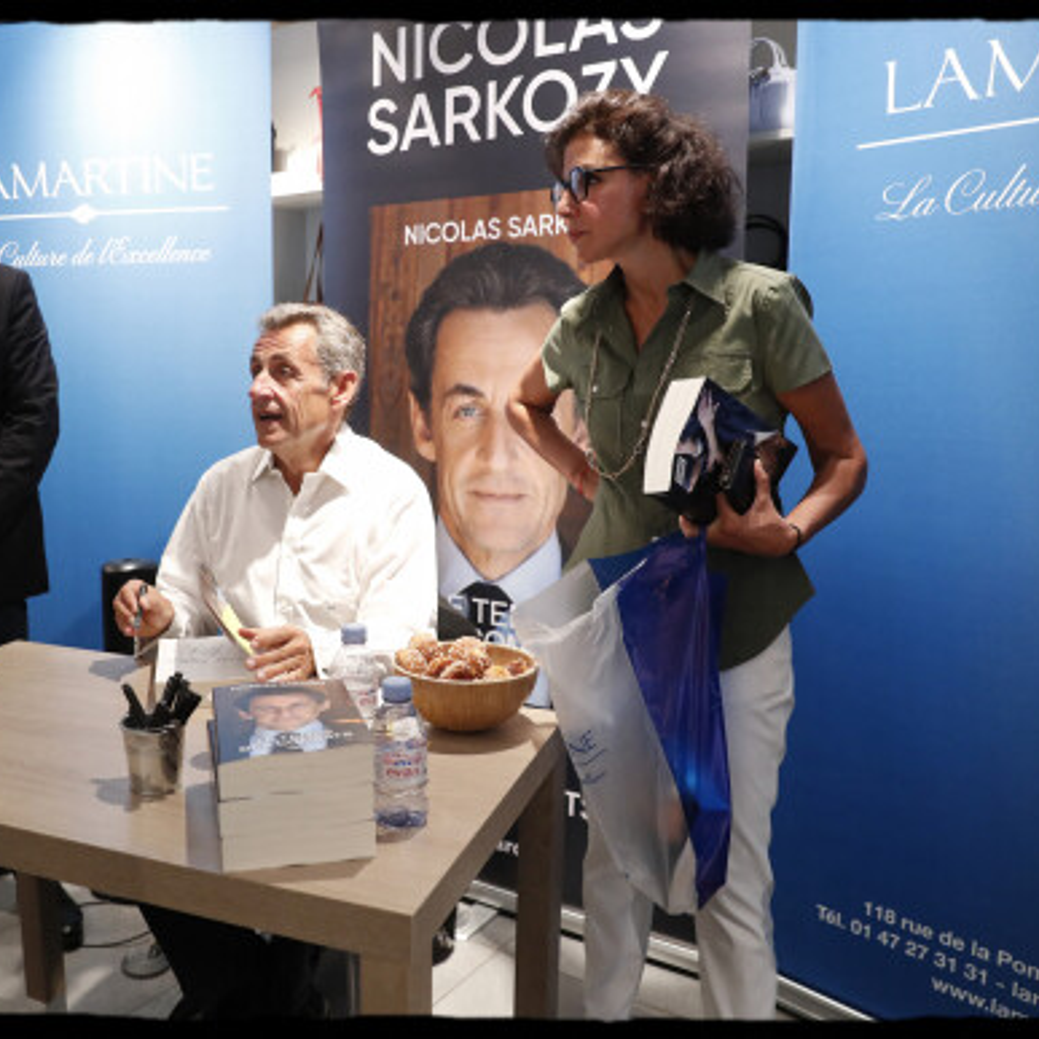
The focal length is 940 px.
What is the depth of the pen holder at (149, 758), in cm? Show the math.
Edges: (152, 727), (152, 800)
Physical size ≈ 10.3 cm
Size in pixels = 800 − 727 = 73 px
Distance = focal length × physical size ÷ size in pixels = 940 × 10.3 ÷ 73 = 132.6 cm
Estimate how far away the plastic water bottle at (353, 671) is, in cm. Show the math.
Edges: (365, 625), (365, 719)
Physical size ≈ 16.5 cm
Size in pixels = 719 − 625 = 94 px
Distance = focal length × physical size ÷ size in pixels = 940 × 16.5 ÷ 94 = 165.0 cm
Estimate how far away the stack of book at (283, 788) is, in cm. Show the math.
Edges: (293, 682), (293, 866)
Physical size ≈ 22.2 cm
Size in pixels = 866 − 682 = 184 px
Distance = focal length × physical size ÷ size in pixels = 940 × 22.2 ÷ 184 = 113.4 cm
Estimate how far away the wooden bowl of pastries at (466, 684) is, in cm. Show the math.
Edges: (394, 670), (538, 670)
Physical size ≈ 23.1 cm
Size in pixels = 538 − 394 = 144 px
Distance = focal length × physical size ÷ size in pixels = 940 × 23.1 ÷ 144 = 150.8 cm
